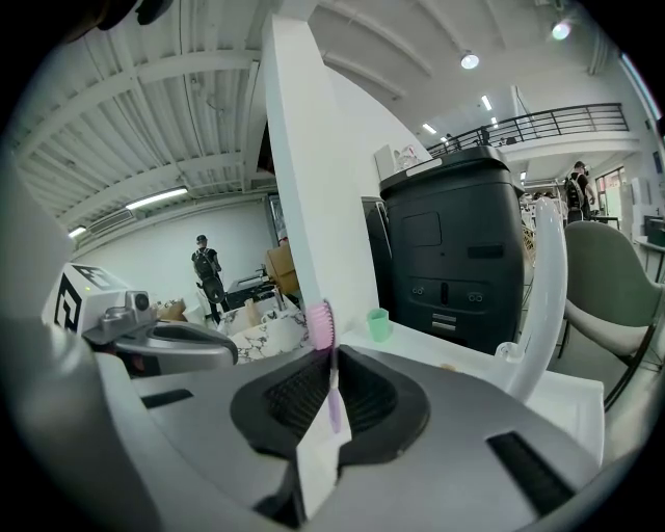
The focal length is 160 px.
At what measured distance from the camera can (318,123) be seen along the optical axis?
17.22 inches

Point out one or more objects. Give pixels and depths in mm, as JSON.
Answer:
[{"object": "pink toothbrush", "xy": [320, 326], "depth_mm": 102}]

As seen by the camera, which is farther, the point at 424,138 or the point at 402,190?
the point at 424,138

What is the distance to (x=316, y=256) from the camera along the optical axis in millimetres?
464

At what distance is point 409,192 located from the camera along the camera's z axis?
1.783 feet

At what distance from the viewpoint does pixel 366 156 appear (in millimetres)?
1793

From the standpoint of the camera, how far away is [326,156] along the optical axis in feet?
1.518

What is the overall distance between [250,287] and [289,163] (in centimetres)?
134.7

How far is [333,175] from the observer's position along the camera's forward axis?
1.567 ft

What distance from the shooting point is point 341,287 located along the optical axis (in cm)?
51.4

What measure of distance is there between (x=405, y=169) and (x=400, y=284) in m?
0.476

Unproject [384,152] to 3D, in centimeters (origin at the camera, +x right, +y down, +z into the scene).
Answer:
(65.2, -146.1, 172.0)

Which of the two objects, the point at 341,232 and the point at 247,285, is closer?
the point at 341,232

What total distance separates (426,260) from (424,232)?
108 mm

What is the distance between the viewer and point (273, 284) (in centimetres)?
154.3

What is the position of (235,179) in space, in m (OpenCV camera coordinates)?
(-2.087, -1.817, 2.747)

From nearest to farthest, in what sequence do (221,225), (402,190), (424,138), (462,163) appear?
(462,163) → (402,190) → (221,225) → (424,138)

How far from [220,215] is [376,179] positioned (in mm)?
3392
